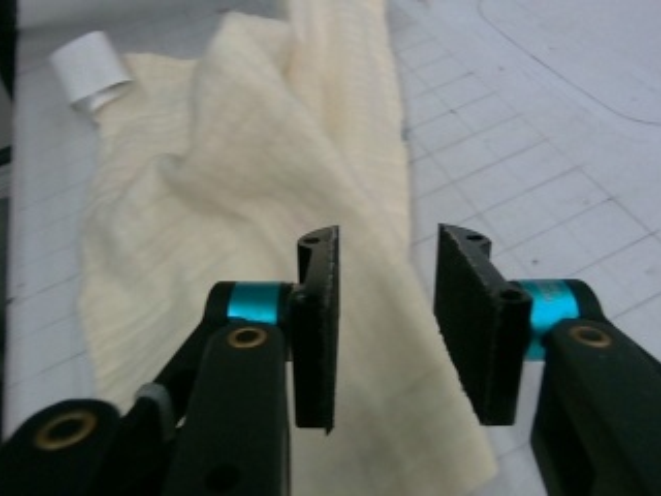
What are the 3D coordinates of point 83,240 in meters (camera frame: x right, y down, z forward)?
(-0.113, -0.003, 0.208)

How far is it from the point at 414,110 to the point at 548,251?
0.315ft

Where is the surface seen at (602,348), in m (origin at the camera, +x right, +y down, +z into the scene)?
(0.038, 0.014, 0.062)

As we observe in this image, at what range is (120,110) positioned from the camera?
10.27 inches

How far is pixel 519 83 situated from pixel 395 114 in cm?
6.4

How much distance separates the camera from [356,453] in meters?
0.137

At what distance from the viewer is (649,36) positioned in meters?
0.219

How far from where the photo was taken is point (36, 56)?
1.048 ft

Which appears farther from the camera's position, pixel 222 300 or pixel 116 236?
pixel 116 236

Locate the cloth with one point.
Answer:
(246,156)

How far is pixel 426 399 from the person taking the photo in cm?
14.1

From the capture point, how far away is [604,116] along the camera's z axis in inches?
7.65

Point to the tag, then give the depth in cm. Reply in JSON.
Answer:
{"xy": [91, 67], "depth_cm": 25.8}

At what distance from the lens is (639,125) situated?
0.618 ft

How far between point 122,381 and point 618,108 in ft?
0.767

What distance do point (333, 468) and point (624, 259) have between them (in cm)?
12.3

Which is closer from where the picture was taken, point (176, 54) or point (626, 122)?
point (626, 122)

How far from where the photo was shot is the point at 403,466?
0.434 feet

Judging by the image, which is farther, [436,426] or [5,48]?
[5,48]
